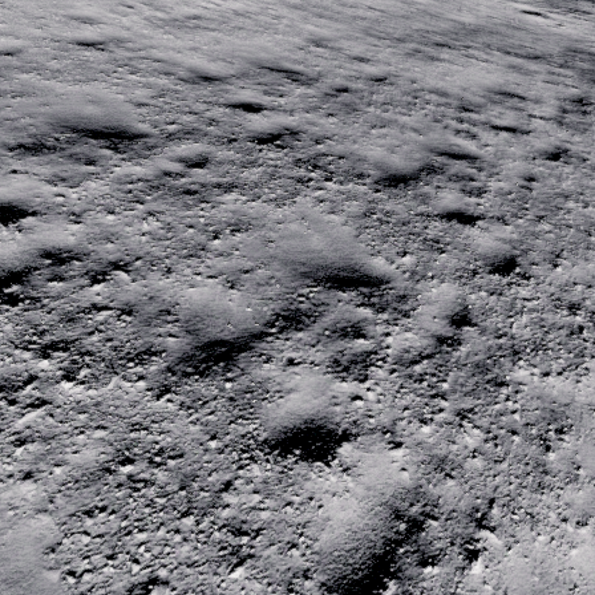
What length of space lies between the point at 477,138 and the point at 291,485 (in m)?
7.34

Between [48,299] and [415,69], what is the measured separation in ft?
31.2

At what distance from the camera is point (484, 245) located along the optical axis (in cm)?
580

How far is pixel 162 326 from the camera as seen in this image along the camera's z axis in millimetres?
4280

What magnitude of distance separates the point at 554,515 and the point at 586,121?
9784mm

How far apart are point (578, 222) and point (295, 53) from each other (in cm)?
691

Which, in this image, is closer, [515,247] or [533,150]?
[515,247]

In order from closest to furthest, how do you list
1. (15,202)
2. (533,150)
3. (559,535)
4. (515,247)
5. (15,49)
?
(559,535) < (15,202) < (515,247) < (15,49) < (533,150)

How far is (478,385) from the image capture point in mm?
4331

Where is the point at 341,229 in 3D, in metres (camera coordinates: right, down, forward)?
(0.60, -0.93, 5.56)

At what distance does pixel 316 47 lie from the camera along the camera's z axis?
31.6 ft

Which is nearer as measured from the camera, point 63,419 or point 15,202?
point 63,419

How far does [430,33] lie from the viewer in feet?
39.1

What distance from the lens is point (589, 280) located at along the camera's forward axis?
5.64 metres

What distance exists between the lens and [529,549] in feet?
11.3

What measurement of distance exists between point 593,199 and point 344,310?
5.72 m

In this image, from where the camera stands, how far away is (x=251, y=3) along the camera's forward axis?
10.8 metres

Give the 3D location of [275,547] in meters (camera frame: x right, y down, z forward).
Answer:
(-0.13, 1.75, 3.28)

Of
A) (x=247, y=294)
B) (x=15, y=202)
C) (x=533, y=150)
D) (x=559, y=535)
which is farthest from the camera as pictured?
(x=533, y=150)

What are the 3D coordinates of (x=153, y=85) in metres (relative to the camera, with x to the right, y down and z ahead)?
(-2.46, -3.66, 7.21)

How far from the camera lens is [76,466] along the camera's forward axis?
3451 mm

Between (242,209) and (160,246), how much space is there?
1.17 metres

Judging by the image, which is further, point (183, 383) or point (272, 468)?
point (183, 383)
